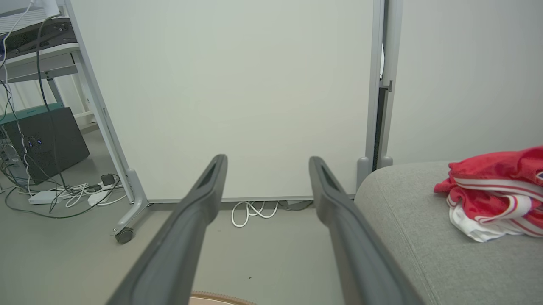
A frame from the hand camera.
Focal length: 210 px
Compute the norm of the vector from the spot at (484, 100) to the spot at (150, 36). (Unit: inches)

42.9 in.

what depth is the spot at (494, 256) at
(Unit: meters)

0.227 m.

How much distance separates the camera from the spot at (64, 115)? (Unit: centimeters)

170.0 cm.

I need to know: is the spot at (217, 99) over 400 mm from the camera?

Yep.

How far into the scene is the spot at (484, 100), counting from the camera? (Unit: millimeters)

620 mm.

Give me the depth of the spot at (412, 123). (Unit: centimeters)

68.1 cm.

